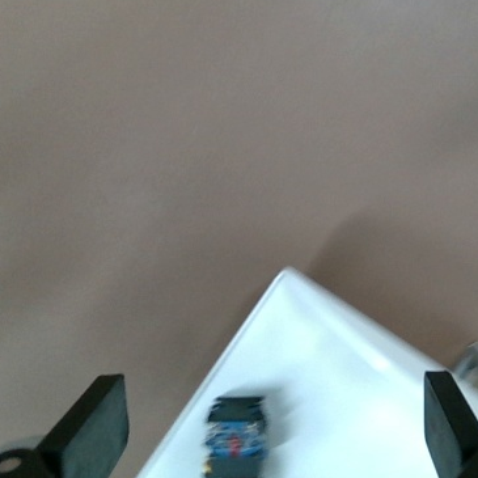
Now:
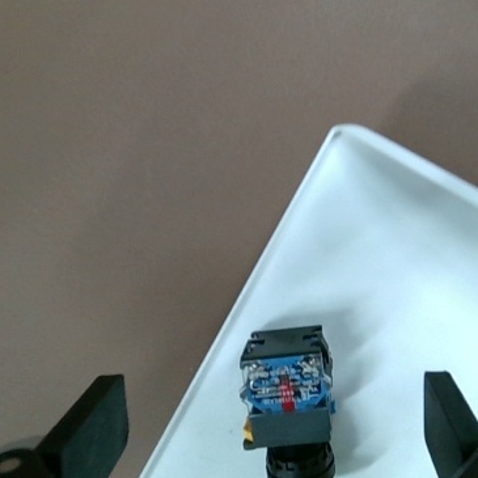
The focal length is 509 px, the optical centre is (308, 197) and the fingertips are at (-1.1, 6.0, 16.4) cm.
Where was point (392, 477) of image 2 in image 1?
out of view
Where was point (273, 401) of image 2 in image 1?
[225, 449]
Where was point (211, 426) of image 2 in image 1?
[182, 458]
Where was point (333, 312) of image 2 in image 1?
[271, 389]
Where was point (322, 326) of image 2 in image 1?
[263, 398]
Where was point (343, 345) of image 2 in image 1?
[277, 411]
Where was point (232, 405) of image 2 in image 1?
[198, 445]
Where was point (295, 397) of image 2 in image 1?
[240, 448]
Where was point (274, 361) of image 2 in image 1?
[227, 424]
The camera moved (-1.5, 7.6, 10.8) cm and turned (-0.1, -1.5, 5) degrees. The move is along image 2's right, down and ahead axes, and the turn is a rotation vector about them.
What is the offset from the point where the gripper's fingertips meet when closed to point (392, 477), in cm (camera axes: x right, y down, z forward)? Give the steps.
Same point in image 1: out of view, so can't triangulate
Depth by eye ≈ 23.6 cm
Right of the camera = (x − centre x) × depth ÷ focal length = (392 − 308) × 23.6 ÷ 509 = 3.9 cm
Down from the camera = (y − centre y) × depth ÷ focal length = (477 − 197) × 23.6 ÷ 509 = 13.0 cm
Offset = (right, down, depth) − fingertips = (3.9, 13.0, 23.6) − (-1.1, 6.0, 16.4) = (5.0, 7.0, 7.2) cm
Between the fingers? no
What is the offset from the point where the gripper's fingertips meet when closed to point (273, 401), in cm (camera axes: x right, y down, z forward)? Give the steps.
Same point in image 1: (225, 449)
Lens distortion: small
With the camera's turn undone = (225, 449) rotated by (0.1, 1.5, -5) degrees = (261, 453)
Shift in y = 453 − 401 = 52 px
Pixels from centre = 453 − 197 = 256 px
Depth = (focal length × move down − pixels from centre × move ahead) ÷ shift = (509 × 7.6 − 256 × 10.8) ÷ 52 = (3868.4 − 2764.8) ÷ 52 = 1103.6 ÷ 52 = 21.2 cm
Right of the camera = (x − centre x) × depth ÷ focal length = (273 − 308) × 21.2 ÷ 509 = -1.5 cm
Down from the camera = (y − centre y) × depth ÷ focal length = (401 − 197) × 21.2 ÷ 509 = 8.5 cm
Offset = (right, down, depth) − fingertips = (-1.5, 8.5, 21.2) − (-1.1, 6.0, 16.4) = (-0.4, 2.5, 4.8) cm
Between the fingers? no
